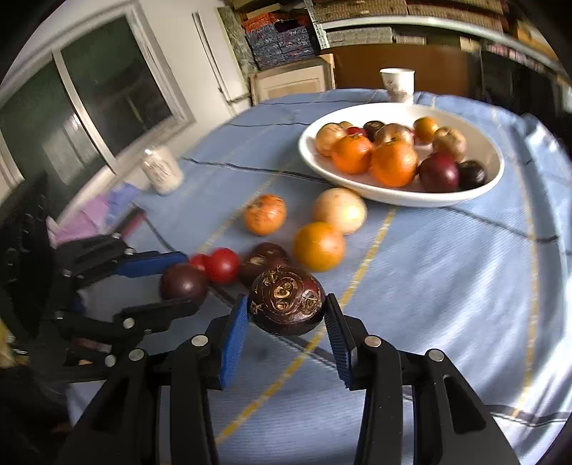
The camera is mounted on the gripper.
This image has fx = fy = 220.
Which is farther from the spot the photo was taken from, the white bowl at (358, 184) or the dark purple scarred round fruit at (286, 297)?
The white bowl
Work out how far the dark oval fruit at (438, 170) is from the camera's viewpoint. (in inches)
5.9 in
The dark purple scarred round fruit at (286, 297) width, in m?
0.040 m
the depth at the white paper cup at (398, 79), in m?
0.303 m
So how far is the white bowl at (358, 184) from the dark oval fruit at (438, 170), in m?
0.077 m
